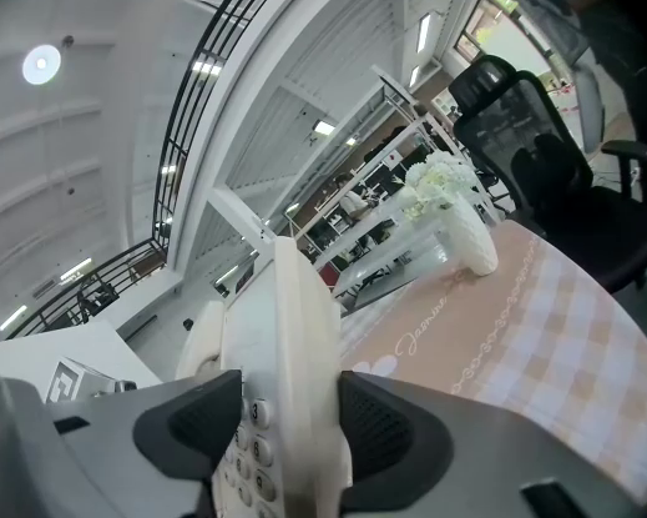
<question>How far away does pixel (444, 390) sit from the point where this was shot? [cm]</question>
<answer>approx. 23.6 cm</answer>
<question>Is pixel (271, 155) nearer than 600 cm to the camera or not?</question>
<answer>yes</answer>
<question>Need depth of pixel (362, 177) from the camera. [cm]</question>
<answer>approx. 159.9 cm</answer>
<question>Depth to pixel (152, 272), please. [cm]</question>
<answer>approx. 297.5 cm</answer>
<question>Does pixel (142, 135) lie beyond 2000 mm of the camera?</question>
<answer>yes</answer>
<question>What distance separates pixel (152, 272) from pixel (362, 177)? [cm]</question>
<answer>approx. 422.2 cm</answer>
